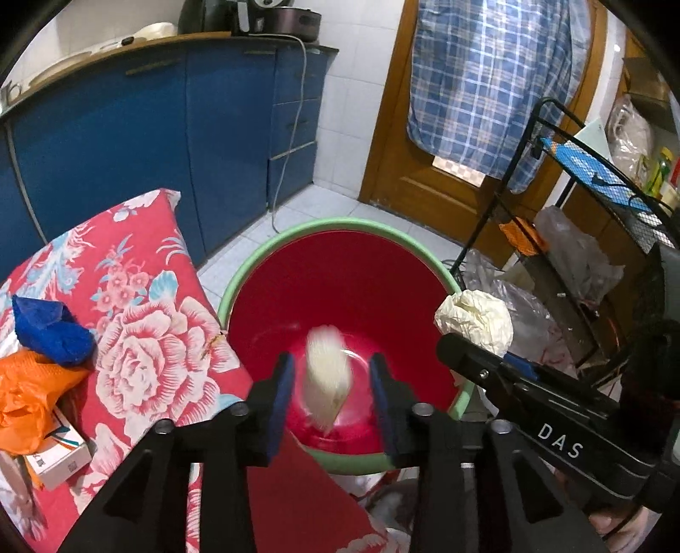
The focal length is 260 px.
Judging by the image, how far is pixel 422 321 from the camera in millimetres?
311

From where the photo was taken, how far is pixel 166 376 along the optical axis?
0.139m

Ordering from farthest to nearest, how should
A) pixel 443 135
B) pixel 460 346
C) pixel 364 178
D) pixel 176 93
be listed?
pixel 364 178 > pixel 443 135 > pixel 176 93 > pixel 460 346

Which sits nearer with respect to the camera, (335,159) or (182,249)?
(182,249)

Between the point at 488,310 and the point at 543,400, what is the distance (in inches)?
3.06

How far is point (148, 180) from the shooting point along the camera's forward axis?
509 mm

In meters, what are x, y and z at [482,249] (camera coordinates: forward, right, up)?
(1.192, 0.765, 0.219)

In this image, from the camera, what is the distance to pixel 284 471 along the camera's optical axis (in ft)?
0.390

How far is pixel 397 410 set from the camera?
0.077m

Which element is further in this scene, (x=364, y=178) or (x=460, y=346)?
(x=364, y=178)

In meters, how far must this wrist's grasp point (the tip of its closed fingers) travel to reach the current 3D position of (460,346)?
0.070

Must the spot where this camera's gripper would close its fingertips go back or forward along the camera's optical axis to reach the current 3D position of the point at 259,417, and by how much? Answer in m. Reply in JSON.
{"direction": "back", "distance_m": 0.057}

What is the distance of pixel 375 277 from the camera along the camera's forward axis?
13.02 inches

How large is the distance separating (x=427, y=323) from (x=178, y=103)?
0.743 metres

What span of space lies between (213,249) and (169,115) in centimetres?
54.9

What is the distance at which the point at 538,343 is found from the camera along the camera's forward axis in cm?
39.1

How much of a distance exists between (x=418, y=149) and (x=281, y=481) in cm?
125.6

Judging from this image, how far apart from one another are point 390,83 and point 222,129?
2.425ft

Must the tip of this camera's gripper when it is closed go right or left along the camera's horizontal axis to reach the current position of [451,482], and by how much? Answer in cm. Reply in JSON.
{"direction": "right", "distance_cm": 2.8}

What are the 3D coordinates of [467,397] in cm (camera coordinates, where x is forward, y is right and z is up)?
(18.6, 11.1, -8.8)

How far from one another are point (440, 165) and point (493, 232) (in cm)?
41.5

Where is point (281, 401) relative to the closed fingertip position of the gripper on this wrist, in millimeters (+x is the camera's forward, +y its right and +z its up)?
(-40, -19, -6)

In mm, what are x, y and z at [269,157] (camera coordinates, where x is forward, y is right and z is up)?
(944, -265, 542)

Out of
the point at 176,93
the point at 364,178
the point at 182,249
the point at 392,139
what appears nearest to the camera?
the point at 182,249

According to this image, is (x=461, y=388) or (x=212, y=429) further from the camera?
(x=461, y=388)

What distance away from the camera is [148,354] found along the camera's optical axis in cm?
14.6

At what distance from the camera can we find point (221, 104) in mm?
579
